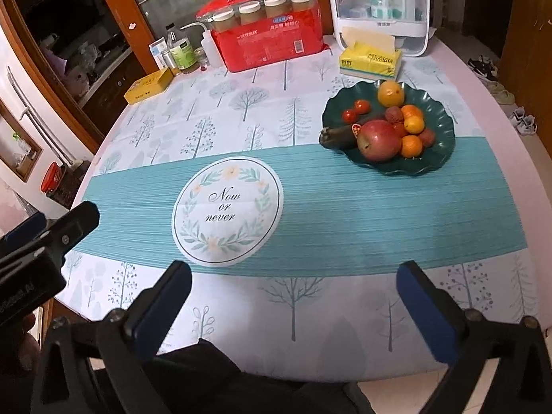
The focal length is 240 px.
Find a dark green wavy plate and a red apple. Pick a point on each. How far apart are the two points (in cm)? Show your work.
Dark green wavy plate: pixel (433, 157), depth ≈ 34.3 cm
Red apple: pixel (377, 139), depth ≈ 32.7 cm
Difference across the image ≈ 10.6 cm
Depth difference = 34.3 - 32.7 = 1.6 cm
Distance = sqrt(difference across the image^2 + depth difference^2) = sqrt(10.6^2 + 1.6^2) = 10.7 cm
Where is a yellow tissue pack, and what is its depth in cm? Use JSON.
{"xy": [360, 60], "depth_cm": 47.5}
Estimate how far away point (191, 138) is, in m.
0.51
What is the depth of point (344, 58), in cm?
49.2
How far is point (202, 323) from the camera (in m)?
0.29
